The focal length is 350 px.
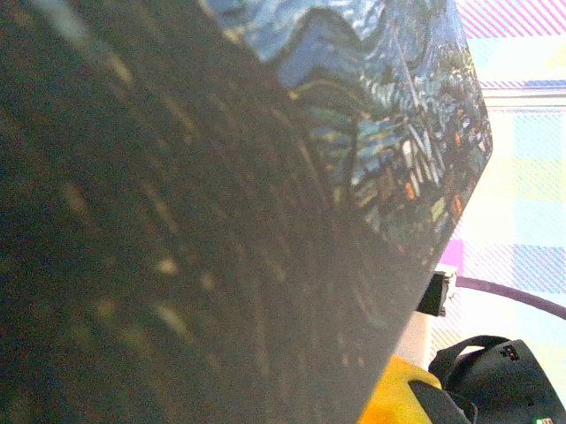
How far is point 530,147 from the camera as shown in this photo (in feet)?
2.259

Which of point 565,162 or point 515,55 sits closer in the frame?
point 515,55

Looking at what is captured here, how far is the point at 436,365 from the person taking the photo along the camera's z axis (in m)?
0.241

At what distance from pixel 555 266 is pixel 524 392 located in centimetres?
58.0

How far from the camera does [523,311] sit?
0.644 metres

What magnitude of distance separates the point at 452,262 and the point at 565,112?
0.374 m

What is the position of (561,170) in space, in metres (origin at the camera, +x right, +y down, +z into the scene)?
(0.553, -0.084, 0.670)

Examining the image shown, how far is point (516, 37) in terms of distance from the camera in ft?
1.820

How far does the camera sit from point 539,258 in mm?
652

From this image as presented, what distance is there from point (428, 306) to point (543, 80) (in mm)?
716

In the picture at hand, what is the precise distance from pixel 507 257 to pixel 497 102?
312mm

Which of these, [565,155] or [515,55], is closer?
[515,55]

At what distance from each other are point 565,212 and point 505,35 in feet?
1.160

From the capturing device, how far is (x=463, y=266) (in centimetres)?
67.7

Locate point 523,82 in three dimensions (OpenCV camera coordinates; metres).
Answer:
(0.479, -0.255, 0.671)

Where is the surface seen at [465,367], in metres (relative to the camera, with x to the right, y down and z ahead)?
(0.125, 0.103, 0.229)

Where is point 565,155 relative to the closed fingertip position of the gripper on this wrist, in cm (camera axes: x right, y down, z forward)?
(56.3, -14.7, 58.0)

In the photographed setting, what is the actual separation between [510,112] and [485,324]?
0.431 metres

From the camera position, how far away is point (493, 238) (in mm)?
674

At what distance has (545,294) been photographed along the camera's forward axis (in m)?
0.640

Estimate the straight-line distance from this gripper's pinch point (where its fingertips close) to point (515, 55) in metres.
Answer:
0.723

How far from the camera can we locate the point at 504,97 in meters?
0.693
